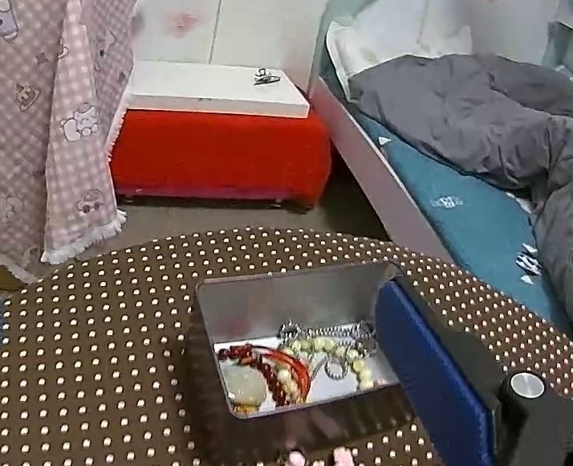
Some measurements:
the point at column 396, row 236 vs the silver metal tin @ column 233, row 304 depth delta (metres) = 0.9
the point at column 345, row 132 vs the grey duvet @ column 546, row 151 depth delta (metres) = 0.4
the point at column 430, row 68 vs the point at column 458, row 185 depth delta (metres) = 0.3
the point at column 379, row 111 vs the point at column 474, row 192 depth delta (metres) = 0.2
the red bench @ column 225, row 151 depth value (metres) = 1.5
